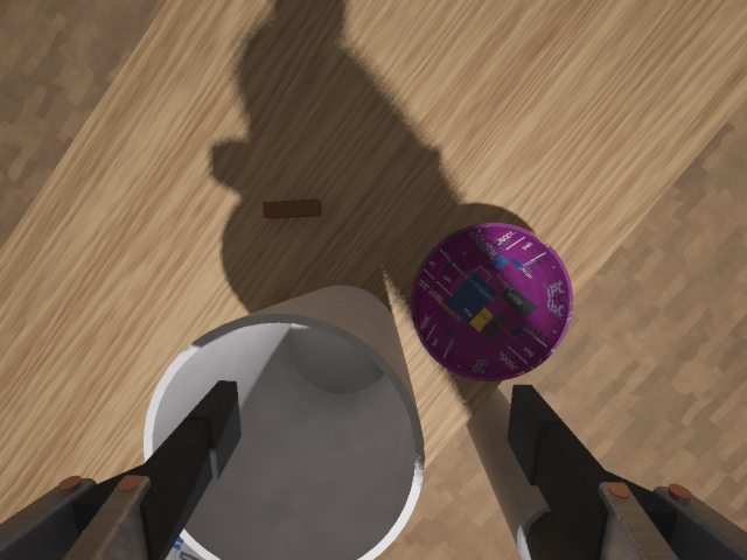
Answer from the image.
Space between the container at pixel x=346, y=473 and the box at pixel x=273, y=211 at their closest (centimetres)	7.3cm
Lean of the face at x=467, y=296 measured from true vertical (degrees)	90 degrees
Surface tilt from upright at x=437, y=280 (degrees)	45 degrees
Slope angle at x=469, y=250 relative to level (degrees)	46 degrees
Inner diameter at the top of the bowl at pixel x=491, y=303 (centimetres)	13.9cm
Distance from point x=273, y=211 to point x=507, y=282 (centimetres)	24.7cm
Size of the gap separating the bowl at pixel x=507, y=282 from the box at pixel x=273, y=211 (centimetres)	11.5cm
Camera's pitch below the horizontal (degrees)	84 degrees
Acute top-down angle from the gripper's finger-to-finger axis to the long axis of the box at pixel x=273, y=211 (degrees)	4 degrees
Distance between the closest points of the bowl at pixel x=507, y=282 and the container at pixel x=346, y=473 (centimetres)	1.6cm
